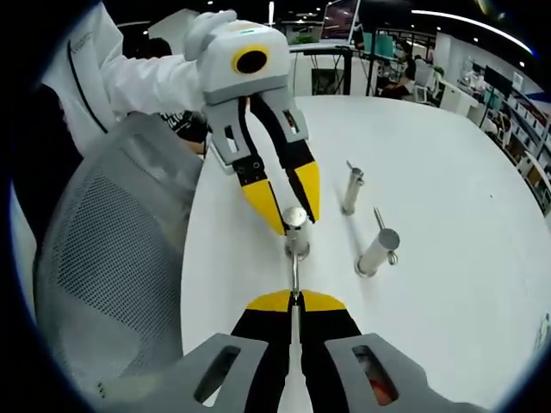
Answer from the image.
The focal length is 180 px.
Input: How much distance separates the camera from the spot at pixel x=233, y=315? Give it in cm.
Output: The spot at pixel x=233, y=315 sits about 15.3 centimeters away.
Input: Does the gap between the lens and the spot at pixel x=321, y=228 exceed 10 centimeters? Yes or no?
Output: yes
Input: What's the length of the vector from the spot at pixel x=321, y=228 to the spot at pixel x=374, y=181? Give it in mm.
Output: That's roughly 117 millimeters.
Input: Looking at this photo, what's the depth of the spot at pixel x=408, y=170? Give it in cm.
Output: The depth is 25.7 centimeters.
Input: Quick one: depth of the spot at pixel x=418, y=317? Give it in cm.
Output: Its depth is about 12.8 centimeters.
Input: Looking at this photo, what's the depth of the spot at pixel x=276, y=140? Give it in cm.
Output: Depth: 15.7 centimeters.
